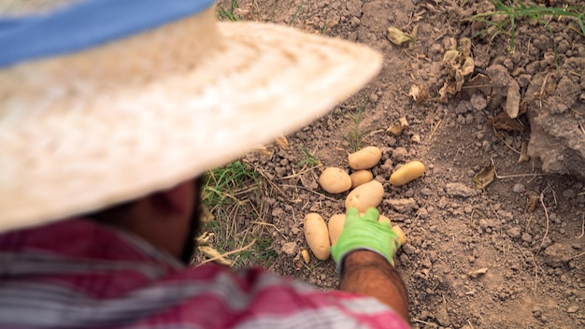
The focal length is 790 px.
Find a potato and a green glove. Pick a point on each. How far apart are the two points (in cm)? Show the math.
Potato: at (317, 236), depth ~ 127.3 cm
Green glove: at (364, 236), depth ~ 122.6 cm
Gap across the image ~ 7.3 cm
Depth gap = 127.3 - 122.6 = 4.7 cm
Total distance = sqrt(gap across the image**2 + depth gap**2) = sqrt(7.3**2 + 4.7**2) = 8.7 cm
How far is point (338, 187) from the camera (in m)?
1.292
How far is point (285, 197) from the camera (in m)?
1.338
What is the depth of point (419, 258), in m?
1.271
